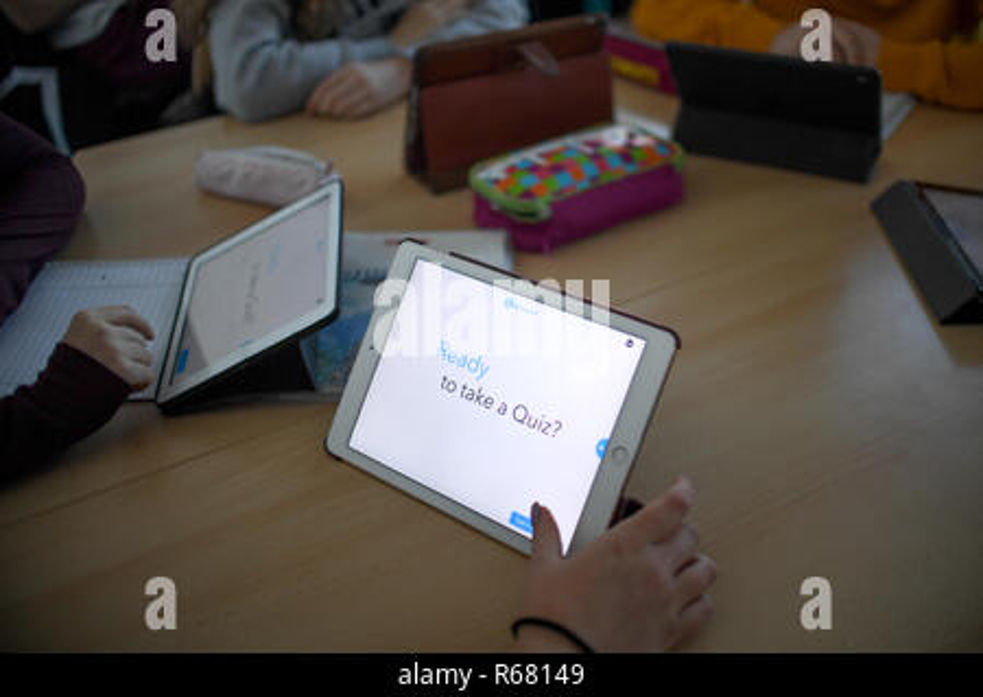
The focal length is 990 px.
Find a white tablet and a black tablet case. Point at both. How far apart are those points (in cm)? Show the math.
White tablet: pixel (499, 396), depth ≈ 75.8 cm
Black tablet case: pixel (778, 110), depth ≈ 111.7 cm
Offset across the image ≈ 44.3 cm
Depth offset = 111.7 - 75.8 = 35.9 cm
Straight-line distance = √(offset across the image² + depth offset²) = √(44.3² + 35.9²) = 57.0 cm
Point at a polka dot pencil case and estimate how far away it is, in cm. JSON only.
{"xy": [577, 184], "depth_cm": 101.5}
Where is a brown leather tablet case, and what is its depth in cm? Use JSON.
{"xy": [503, 95], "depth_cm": 109.8}
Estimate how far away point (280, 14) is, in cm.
129.7
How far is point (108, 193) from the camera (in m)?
1.144
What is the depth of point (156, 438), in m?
0.828
